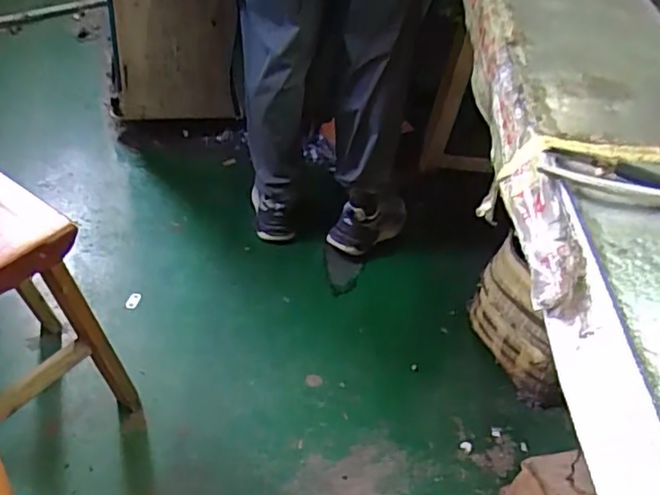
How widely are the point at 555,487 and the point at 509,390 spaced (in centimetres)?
29.9

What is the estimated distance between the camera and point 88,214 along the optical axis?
1533mm

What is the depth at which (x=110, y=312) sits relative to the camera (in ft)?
4.17

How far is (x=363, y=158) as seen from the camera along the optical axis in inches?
58.64

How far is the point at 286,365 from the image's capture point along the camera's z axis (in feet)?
4.06

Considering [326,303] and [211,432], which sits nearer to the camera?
[211,432]

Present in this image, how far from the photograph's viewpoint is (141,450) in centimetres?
104.5

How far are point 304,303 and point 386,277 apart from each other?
0.746 feet

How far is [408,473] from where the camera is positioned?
3.610 ft

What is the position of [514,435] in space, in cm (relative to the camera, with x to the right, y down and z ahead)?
(35.9, 37.8, 121.7)

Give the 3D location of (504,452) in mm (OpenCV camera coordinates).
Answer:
(330, 399, 1176)

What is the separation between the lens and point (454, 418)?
1200 millimetres

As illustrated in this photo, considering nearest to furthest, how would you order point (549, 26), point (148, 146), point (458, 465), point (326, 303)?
point (549, 26), point (458, 465), point (326, 303), point (148, 146)

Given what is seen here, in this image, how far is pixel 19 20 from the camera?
2.38 meters

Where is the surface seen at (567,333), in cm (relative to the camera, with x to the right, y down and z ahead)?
(17.6, 6.8, 48.3)

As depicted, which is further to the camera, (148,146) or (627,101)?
(148,146)

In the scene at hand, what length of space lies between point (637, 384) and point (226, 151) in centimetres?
156.6

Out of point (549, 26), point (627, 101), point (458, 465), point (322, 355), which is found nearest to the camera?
point (627, 101)

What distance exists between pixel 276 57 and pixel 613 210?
883 millimetres

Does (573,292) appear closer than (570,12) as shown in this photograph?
Yes

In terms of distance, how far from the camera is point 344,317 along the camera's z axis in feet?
4.60

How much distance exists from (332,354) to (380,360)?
10.5 centimetres

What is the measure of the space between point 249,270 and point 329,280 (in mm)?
195
